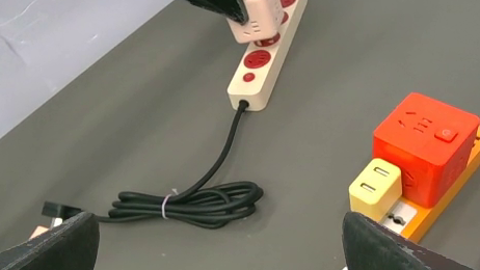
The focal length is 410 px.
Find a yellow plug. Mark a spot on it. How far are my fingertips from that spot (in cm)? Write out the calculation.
Where the fingertips would meet: pixel (220, 221), depth ≈ 14.9 cm
Yellow plug: pixel (374, 191), depth ≈ 31.4 cm
Ahead = object depth − fingertip depth = 31.4 − 14.9 = 16.5 cm
Right of the fingertips ≈ 11.5 cm
Down from the fingertips ≈ -0.1 cm
Distance = √(ahead² + right² + down²) = √(16.5² + 11.5² + (-0.1)²) = 20.1 cm
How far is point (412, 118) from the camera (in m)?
0.321
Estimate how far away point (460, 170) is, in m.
0.338
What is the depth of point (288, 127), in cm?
48.4
